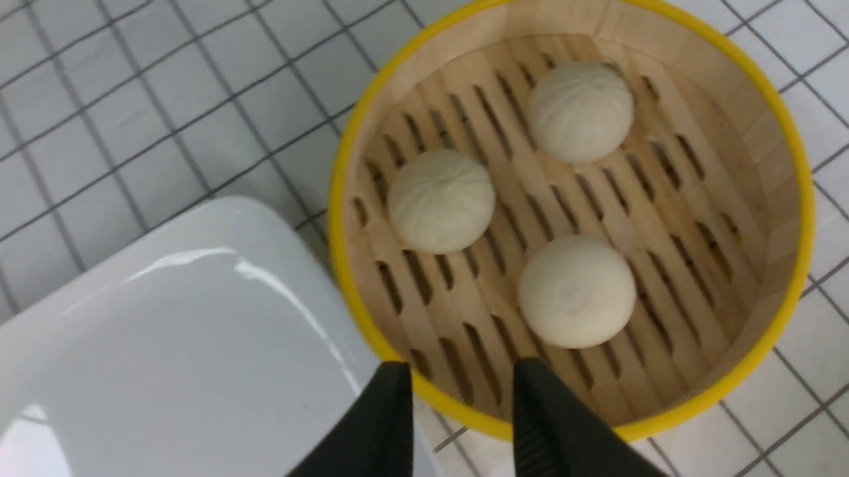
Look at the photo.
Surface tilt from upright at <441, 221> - 51°
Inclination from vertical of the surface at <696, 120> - 64°
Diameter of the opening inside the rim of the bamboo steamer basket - 0.21 metres
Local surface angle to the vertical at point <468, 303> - 87°
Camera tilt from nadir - 19°
